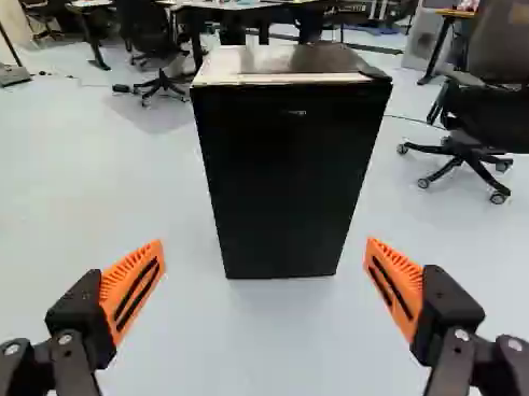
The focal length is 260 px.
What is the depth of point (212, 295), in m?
1.034
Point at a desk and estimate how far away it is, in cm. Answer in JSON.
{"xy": [252, 5], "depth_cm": 195.2}
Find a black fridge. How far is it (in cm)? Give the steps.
Pixel: (288, 179)
Edge pixels: (202, 158), (370, 158)
Size in pixels = 370 - 202 = 168 px
Real size ≈ 46.4 cm
Distance from the camera = focal length × real size / size in pixels = 260 × 46.4 / 168 = 71.8 cm
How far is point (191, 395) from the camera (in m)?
0.785
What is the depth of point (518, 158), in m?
1.769
